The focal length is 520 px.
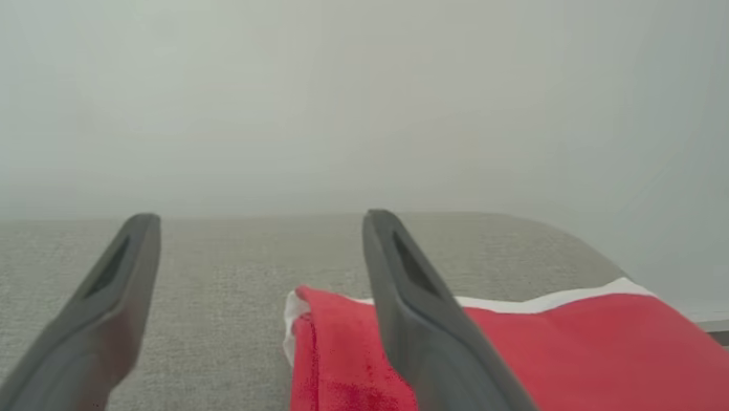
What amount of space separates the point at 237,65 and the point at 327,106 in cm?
7.9

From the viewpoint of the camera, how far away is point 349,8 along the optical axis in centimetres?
35.5

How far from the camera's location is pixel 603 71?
434 millimetres

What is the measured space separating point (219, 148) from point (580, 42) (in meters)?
0.290

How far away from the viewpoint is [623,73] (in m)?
0.439

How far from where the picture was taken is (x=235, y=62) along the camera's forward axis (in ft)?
1.152

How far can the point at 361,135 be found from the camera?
0.422 metres

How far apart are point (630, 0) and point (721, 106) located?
150mm

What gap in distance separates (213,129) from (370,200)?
0.514ft

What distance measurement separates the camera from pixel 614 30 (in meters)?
0.416

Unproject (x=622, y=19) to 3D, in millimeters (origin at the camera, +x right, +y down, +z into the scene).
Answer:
(193, -141, 412)

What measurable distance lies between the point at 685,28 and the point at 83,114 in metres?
0.464

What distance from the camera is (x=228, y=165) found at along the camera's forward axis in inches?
15.79

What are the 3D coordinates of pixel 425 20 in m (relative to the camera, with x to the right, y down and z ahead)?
(0.044, -0.134, 0.377)

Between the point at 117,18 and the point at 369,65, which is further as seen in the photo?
the point at 369,65

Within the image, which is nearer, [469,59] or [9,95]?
[9,95]

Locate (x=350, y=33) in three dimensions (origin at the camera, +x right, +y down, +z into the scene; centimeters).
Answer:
(-1.0, -12.4, 36.6)

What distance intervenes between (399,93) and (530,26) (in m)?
0.107

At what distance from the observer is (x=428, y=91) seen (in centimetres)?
41.4

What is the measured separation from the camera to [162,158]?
0.381 meters
